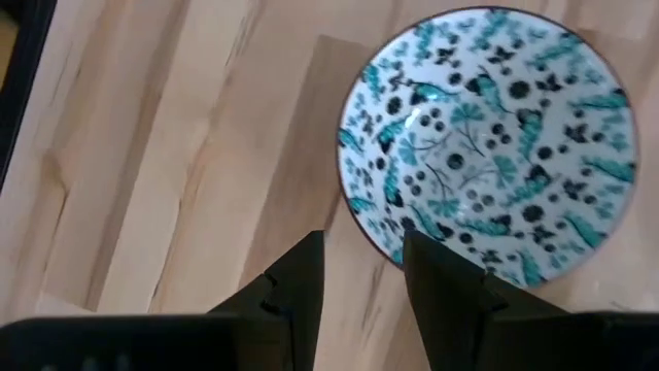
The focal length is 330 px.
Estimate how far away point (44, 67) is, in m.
0.231
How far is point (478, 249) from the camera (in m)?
0.168
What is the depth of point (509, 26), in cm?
14.1
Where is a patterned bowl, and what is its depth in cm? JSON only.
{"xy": [486, 154], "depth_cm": 18.1}
